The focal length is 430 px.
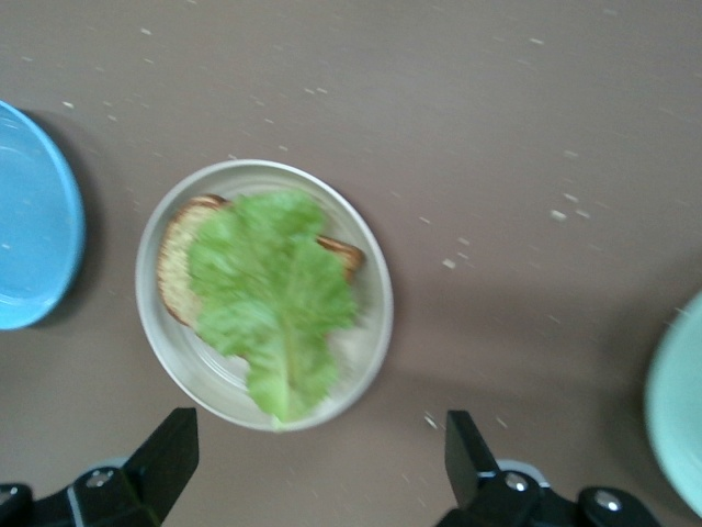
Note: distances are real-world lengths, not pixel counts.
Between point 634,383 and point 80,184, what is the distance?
44.8 centimetres

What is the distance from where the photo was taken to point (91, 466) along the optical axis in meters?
0.40

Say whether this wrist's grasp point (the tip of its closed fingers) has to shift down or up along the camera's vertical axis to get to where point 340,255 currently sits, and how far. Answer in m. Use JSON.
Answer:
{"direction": "up", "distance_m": 0.067}

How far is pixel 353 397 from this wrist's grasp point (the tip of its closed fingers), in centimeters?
14.3

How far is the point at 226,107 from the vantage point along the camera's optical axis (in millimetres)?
317

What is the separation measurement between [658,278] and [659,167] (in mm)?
68

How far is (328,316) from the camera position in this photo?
291mm

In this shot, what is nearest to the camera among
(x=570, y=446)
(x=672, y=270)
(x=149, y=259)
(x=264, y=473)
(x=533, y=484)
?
(x=533, y=484)

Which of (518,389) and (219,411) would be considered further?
(219,411)

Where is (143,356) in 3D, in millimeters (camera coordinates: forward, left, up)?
(369, 184, -79)

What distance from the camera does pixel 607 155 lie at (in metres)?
0.26

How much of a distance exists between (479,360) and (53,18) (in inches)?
16.82

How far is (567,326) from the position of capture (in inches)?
11.01

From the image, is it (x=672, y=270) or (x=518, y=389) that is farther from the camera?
(x=518, y=389)

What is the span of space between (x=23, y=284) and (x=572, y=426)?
1.526ft

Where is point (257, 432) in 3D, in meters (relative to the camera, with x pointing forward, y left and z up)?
(0.353, 0.081, -0.139)

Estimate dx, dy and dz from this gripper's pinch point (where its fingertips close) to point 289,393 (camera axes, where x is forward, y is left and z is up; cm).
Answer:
(14.0, 3.6, -3.2)

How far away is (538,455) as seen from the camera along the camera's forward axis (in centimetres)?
29.7

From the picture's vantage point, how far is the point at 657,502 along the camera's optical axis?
280mm

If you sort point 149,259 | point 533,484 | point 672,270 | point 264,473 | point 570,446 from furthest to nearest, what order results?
1. point 264,473
2. point 149,259
3. point 570,446
4. point 672,270
5. point 533,484

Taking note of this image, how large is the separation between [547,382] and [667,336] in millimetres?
78

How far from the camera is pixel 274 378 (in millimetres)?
303

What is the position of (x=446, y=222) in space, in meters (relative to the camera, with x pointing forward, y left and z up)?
(0.290, -0.063, 0.029)

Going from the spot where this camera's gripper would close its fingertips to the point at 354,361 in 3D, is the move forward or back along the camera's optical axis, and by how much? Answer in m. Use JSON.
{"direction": "forward", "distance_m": 0.146}

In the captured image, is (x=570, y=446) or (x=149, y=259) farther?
(x=149, y=259)

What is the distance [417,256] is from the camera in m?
0.30

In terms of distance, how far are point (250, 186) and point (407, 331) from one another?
15.4 cm
